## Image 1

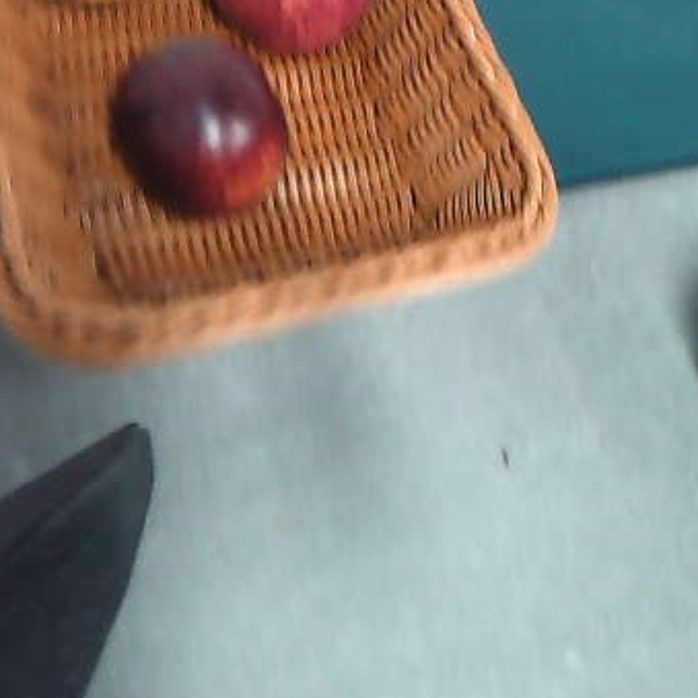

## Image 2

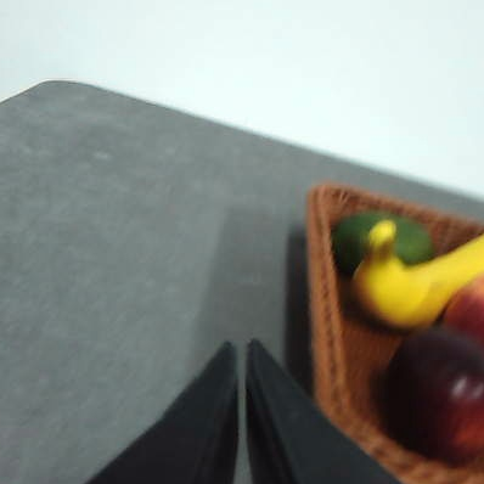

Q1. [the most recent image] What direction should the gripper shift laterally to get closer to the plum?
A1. Right

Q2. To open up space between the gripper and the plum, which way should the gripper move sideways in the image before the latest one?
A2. Right

